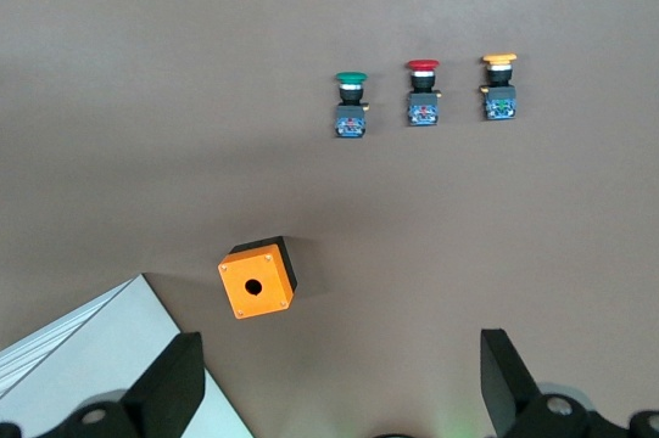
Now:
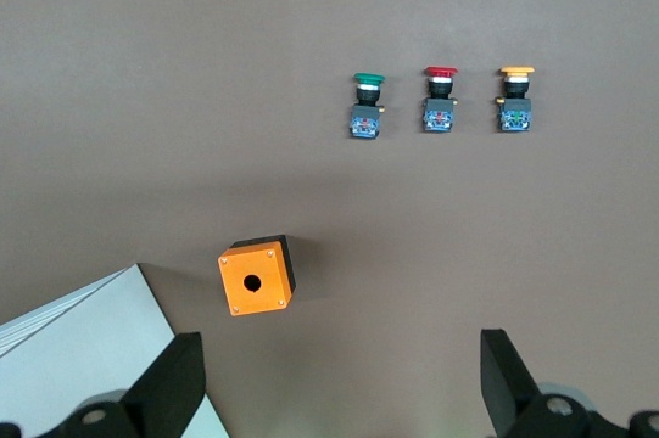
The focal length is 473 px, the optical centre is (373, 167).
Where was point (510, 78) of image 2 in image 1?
[493, 67]
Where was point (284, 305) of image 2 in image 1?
[286, 306]
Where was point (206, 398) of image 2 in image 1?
[222, 395]
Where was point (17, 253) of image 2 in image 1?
[27, 272]
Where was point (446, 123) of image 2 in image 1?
[431, 116]
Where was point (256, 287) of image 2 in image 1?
[257, 291]
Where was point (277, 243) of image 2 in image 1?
[274, 247]
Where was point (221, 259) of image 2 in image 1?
[221, 266]
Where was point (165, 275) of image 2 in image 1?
[170, 283]
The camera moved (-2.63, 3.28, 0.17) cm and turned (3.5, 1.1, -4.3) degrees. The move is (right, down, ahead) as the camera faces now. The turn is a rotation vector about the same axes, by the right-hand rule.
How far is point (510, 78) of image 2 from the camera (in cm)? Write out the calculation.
Same point in image 1: (493, 67)
Lens distortion: small
Without the rotation = (493, 67) rotated by (-3.5, -1.1, 4.3) degrees = (488, 106)
Parallax in y = 106 - 78 = 28 px
Pixels from centre = 106 - 167 = -61 px
Depth = (focal length * move down - pixels from centre * move ahead) / parallax = (473 * 3.28 - (-61) * 0.17) / 28 = (1551.44 - (-10.37)) / 28 = 1561.81 / 28 = 55.8 cm
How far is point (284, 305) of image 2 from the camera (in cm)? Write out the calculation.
Same point in image 1: (286, 306)
Lens distortion: small
Without the rotation = (286, 306) rotated by (-3.5, -1.1, 4.3) degrees = (263, 331)
Parallax in y = 331 - 305 = 26 px
Pixels from centre = 331 - 167 = 164 px
Depth = (focal length * move down - pixels from centre * move ahead) / parallax = (473 * 3.28 - 164 * 0.17) / 26 = (1551.44 - 27.88) / 26 = 1523.56 / 26 = 58.6 cm
